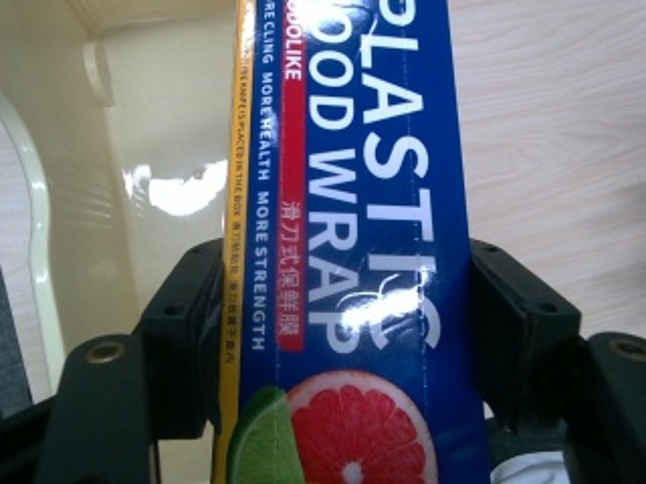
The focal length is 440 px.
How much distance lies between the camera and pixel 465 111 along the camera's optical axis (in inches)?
17.23

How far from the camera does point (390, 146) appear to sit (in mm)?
101

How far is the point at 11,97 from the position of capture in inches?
8.24

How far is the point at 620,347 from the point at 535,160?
431 millimetres

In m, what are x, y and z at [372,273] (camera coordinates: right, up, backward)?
(0.010, -0.006, -0.091)

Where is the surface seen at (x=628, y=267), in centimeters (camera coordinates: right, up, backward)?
(32.0, -2.7, -47.5)

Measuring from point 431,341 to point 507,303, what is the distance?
17 mm

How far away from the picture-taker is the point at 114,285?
31.6 cm

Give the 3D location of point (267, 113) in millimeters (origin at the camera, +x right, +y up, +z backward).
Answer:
(-13, 29, -98)

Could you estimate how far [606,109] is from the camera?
0.47 m

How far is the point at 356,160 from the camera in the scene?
9.8cm

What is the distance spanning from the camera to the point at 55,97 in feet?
0.88

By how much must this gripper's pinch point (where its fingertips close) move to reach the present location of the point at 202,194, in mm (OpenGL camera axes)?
(-109, 49, -267)

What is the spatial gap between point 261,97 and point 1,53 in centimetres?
19.1

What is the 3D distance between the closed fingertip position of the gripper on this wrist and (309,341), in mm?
31

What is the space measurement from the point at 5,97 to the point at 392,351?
0.740 ft

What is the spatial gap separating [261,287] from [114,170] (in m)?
0.33

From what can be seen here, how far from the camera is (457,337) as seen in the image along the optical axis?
0.09 metres

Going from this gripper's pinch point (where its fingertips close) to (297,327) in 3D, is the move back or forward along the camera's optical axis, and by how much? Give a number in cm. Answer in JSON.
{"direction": "back", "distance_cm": 2.8}

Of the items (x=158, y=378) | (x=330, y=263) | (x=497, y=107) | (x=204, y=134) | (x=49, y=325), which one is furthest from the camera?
(x=497, y=107)

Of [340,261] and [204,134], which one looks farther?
[204,134]

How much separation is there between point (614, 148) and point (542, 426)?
495 mm

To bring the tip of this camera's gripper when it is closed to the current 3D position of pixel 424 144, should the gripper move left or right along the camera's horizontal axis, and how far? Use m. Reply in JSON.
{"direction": "right", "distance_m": 0.020}

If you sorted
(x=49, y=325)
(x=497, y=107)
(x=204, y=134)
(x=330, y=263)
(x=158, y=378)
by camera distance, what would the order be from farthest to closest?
(x=497, y=107) → (x=204, y=134) → (x=49, y=325) → (x=330, y=263) → (x=158, y=378)

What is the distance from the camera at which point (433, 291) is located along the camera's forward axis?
0.09 meters

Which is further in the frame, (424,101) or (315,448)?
(424,101)

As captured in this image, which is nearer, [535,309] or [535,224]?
[535,309]
